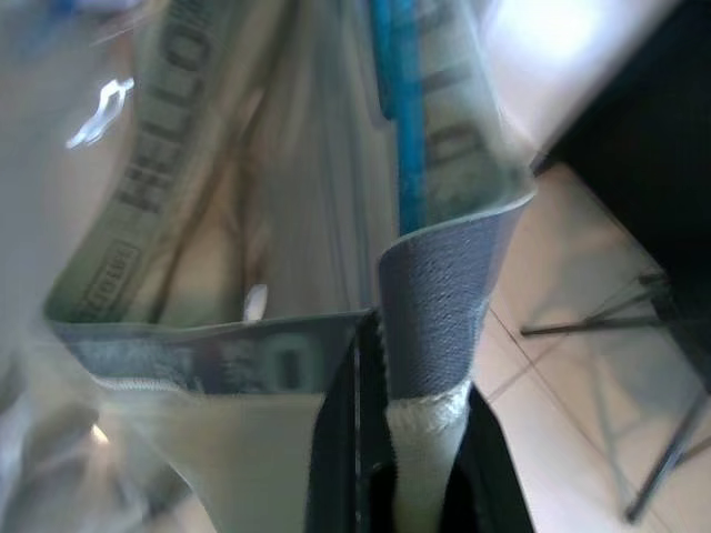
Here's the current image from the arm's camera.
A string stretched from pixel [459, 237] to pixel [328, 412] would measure 3 centimeters.
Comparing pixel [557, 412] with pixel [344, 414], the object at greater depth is pixel [557, 412].
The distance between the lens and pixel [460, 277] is 6 centimeters.
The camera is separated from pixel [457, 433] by 6 centimeters.
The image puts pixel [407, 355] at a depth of 6 centimeters.
